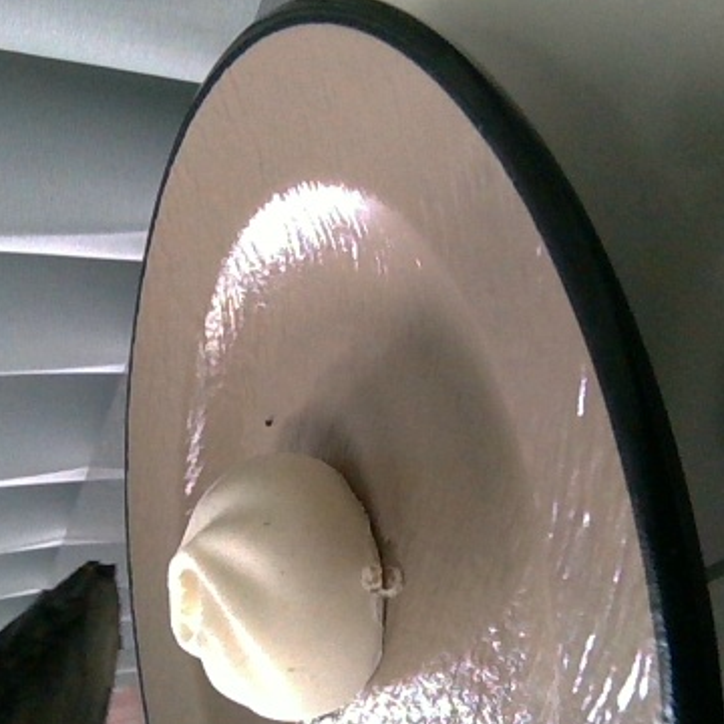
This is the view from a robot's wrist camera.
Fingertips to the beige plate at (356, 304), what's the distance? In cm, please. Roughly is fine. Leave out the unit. 7
